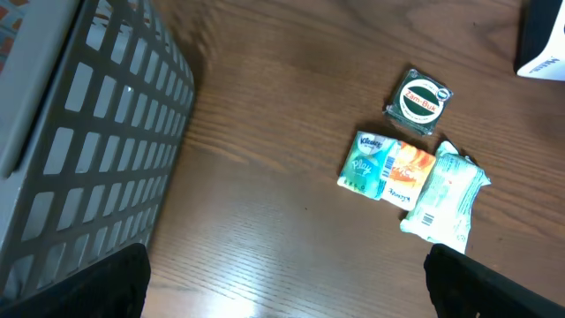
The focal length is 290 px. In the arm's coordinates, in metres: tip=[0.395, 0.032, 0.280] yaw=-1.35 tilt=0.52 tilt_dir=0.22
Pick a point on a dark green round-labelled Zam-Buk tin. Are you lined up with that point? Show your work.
Dark green round-labelled Zam-Buk tin: pixel (422, 96)
Where the gripper would land: (284, 199)
Offset right in the image ~ 0.174 m
Offset up in the image ~ 0.131 m
Image right, in the arm's axes = (cos(yaw), sin(yaw)) = (cos(-1.35), sin(-1.35)) = (0.219, -0.976)
Image up, in the arm's axes = (-sin(yaw), cos(yaw)) = (0.976, 0.219)
Move = offset right * image right + offset up * image up = 0.174 * (0.219, -0.976) + 0.131 * (0.976, 0.219) = (0.166, -0.141) m
Target = tip + move = (0.395, 0.032) + (0.166, -0.141) = (0.561, -0.109) m
Length of the move = sqrt(0.166**2 + (-0.141)**2) = 0.218 m
Lined up (within 0.02 m)? 0.218 >= 0.02, so no
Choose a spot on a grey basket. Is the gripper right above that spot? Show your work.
Grey basket: pixel (83, 188)
Where the gripper would land: (284, 199)
Offset right in the image ~ -0.131 m
Offset up in the image ~ 0.020 m
Image right, in the arm's axes = (cos(yaw), sin(yaw)) = (cos(-1.35), sin(-1.35)) = (0.219, -0.976)
Image up, in the arm's axes = (-sin(yaw), cos(yaw)) = (0.976, 0.219)
Move = offset right * image right + offset up * image up = -0.131 * (0.219, -0.976) + 0.020 * (0.976, 0.219) = (-0.009, 0.132) m
Target = tip + move = (0.395, 0.032) + (-0.009, 0.132) = (0.386, 0.164) m
Length of the move = sqrt((-0.009)**2 + 0.132**2) = 0.132 m
Lined up (within 0.02 m)? 0.132 >= 0.02, so no
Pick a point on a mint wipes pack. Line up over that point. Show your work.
Mint wipes pack: pixel (373, 151)
Where the gripper would land: (284, 199)
Offset right in the image ~ 0.107 m
Offset up in the image ~ 0.060 m
Image right, in the arm's axes = (cos(yaw), sin(yaw)) = (cos(-1.35), sin(-1.35)) = (0.219, -0.976)
Image up, in the arm's axes = (-sin(yaw), cos(yaw)) = (0.976, 0.219)
Move = offset right * image right + offset up * image up = 0.107 * (0.219, -0.976) + 0.060 * (0.976, 0.219) = (0.082, -0.091) m
Target = tip + move = (0.395, 0.032) + (0.082, -0.091) = (0.477, -0.059) m
Length of the move = sqrt(0.082**2 + (-0.091)**2) = 0.122 m
Lined up before moving (within 0.02 m)? 0.122 >= 0.02, so no
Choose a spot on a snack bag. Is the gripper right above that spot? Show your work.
Snack bag: pixel (438, 220)
Where the gripper would land: (284, 199)
Offset right in the image ~ 0.189 m
Offset up in the image ~ -0.023 m
Image right, in the arm's axes = (cos(yaw), sin(yaw)) = (cos(-1.35), sin(-1.35)) = (0.219, -0.976)
Image up, in the arm's axes = (-sin(yaw), cos(yaw)) = (0.976, 0.219)
Move = offset right * image right + offset up * image up = 0.189 * (0.219, -0.976) + (-0.023) * (0.976, 0.219) = (0.019, -0.190) m
Target = tip + move = (0.395, 0.032) + (0.019, -0.190) = (0.414, -0.158) m
Length of the move = sqrt(0.019**2 + (-0.190)**2) = 0.191 m
Lined up (within 0.02 m)? 0.191 >= 0.02, so no
